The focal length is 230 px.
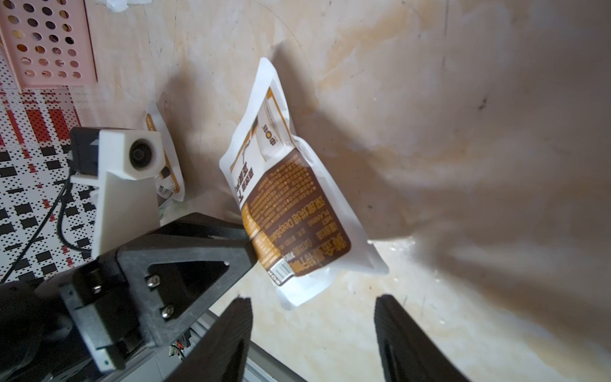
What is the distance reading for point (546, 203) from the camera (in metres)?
0.077

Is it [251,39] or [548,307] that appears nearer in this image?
[548,307]

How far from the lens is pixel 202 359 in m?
0.064

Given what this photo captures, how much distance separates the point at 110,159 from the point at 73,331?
10.5 centimetres

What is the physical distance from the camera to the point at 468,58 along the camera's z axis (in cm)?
7.9

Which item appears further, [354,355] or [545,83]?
[354,355]

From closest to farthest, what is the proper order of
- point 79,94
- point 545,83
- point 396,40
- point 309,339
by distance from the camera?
point 545,83 → point 396,40 → point 309,339 → point 79,94

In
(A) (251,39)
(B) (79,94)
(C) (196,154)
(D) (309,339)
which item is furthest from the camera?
(B) (79,94)

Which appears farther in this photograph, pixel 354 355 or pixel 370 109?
pixel 354 355

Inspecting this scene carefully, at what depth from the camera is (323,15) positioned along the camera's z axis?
0.354ft

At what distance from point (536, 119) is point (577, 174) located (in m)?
0.020

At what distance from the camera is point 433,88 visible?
8.8 cm

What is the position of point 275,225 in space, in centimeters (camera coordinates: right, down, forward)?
(-1.6, 1.8, 12.7)

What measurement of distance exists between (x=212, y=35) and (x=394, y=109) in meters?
0.142

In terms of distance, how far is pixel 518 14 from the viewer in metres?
0.069

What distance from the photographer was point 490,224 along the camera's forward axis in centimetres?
8.9

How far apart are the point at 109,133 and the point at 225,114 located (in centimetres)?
7.5

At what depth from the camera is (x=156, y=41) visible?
0.218 m

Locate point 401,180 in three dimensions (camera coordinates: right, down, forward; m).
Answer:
(0.045, -0.005, 0.106)

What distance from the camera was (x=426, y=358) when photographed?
6.3 cm

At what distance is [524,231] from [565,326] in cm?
3.6

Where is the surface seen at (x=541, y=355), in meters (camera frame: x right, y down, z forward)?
(0.094, 0.061, 0.090)

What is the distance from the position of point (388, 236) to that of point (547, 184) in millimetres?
63
